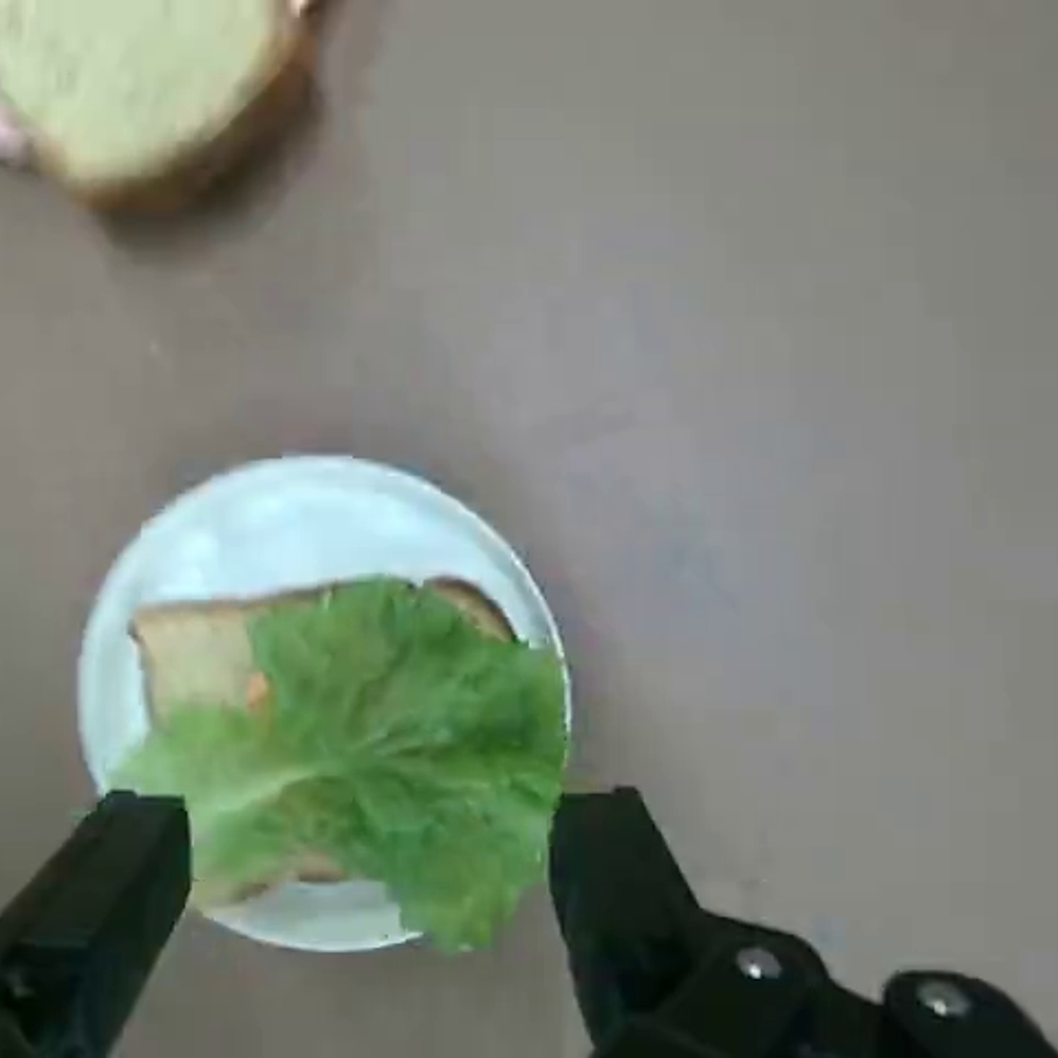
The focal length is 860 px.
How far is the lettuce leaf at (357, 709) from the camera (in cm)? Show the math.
Real size ≈ 9.6 cm
Edges: (323, 852), (388, 580)
Size in the image = sqrt((388 - 323)^2 + (852 - 580)^2) = 280 px
Depth = focal length * real size / size in the image = 860 * 9.6 / 280 = 29.5 cm
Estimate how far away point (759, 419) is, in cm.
31.2
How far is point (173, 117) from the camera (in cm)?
27.6
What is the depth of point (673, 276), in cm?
31.3
